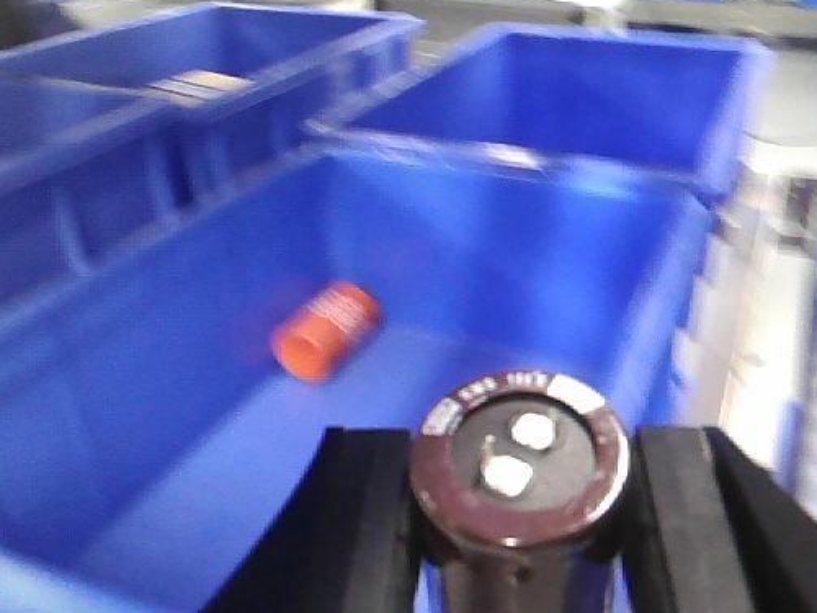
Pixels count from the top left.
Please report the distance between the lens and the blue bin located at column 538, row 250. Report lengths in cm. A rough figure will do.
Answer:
63
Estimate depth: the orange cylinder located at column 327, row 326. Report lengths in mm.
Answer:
627
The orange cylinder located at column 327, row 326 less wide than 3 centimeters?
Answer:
No.
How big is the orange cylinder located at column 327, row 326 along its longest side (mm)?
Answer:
94
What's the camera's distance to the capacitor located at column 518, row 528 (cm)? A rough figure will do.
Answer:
9
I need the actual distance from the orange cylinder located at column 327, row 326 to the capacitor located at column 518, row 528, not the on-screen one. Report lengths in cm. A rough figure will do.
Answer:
56
